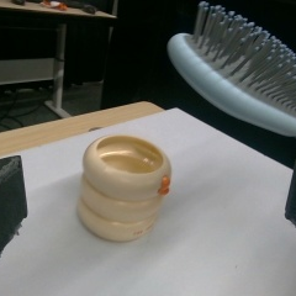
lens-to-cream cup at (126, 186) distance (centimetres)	27.1
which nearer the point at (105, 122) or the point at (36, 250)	point at (36, 250)
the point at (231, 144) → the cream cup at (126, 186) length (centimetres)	40.5
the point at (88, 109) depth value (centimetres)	206.4
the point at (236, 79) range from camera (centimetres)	13.8
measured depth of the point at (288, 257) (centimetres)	37.0
